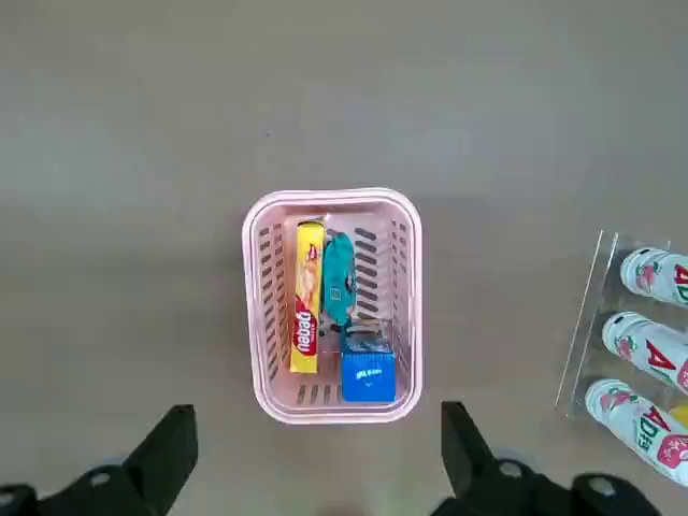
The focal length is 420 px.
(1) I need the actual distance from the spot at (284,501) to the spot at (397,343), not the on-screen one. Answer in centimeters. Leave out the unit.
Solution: 35
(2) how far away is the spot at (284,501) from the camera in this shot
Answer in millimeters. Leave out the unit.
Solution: 684
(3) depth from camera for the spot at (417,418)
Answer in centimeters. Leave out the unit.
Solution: 66
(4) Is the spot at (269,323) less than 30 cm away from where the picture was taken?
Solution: No
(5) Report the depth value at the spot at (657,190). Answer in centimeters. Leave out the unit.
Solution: 59
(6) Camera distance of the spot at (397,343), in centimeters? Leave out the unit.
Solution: 58
